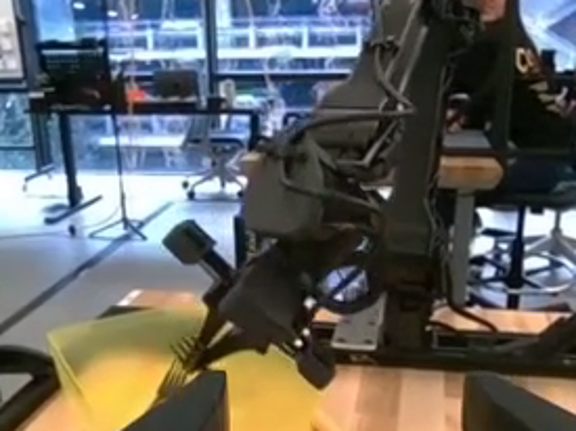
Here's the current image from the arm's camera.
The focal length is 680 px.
| farther from viewpoint the spot at pixel (164, 143) vs the spot at pixel (428, 183) | spot at pixel (164, 143) |
| the spot at pixel (241, 379)–the spot at pixel (281, 400) distance (cm) | 12.6 |
| the spot at pixel (164, 143) → the spot at pixel (329, 342) length (cm) | 405.2 |
| deeper of the spot at pixel (329, 342) and the spot at pixel (281, 400) | spot at pixel (329, 342) |
| depth to the spot at pixel (325, 7) (cm) | 444.9 |
| nearer the camera, the spot at pixel (241, 379) or the spot at pixel (124, 233) | spot at pixel (241, 379) |
| dist the spot at pixel (428, 183) to the spot at pixel (325, 7) (cm) | 396.3 |
